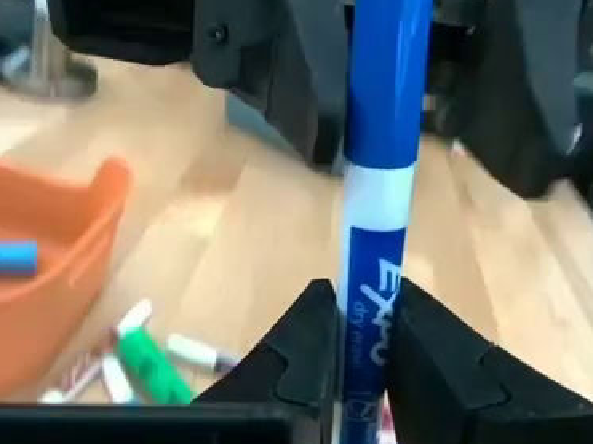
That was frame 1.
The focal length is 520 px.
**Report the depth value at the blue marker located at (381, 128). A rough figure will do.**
Close to 79 mm.

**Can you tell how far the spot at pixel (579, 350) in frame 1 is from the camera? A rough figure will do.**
Estimated at 416 mm.

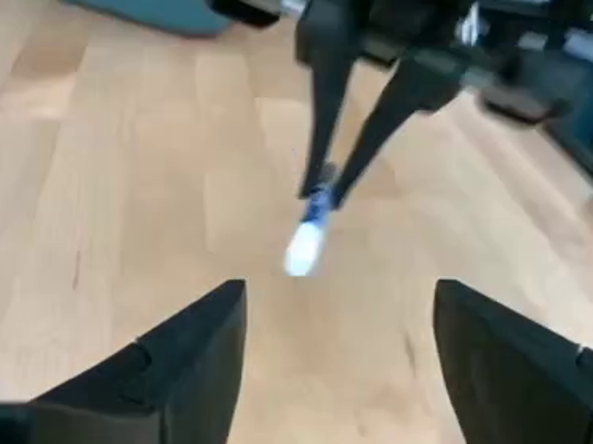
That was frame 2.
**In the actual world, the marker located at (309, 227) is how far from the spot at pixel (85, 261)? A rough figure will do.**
Around 125 mm.

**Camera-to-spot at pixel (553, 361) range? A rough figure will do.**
Roughly 69 mm.

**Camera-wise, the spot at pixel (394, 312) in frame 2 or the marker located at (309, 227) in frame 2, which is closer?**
It looks like the marker located at (309, 227) in frame 2 is nearer.

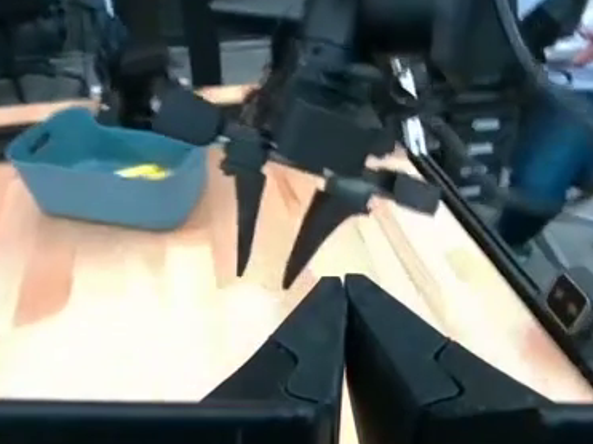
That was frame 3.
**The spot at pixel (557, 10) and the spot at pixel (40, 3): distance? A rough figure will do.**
2877 mm or so.

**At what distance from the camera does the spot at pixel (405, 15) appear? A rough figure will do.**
Close to 268 mm.

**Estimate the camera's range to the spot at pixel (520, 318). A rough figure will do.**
I'd estimate 490 mm.

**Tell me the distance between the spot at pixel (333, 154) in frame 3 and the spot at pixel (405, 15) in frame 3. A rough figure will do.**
I'd say 82 mm.

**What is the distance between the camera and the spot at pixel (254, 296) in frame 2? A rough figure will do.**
Close to 272 mm.

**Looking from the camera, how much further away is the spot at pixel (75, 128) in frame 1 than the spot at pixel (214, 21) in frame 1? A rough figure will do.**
Roughly 357 mm farther from the camera.

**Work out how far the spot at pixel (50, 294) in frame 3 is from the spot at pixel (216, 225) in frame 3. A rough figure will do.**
~187 mm

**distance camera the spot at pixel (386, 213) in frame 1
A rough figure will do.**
83 mm, roughly.

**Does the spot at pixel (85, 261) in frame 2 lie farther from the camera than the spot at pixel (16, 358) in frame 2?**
yes

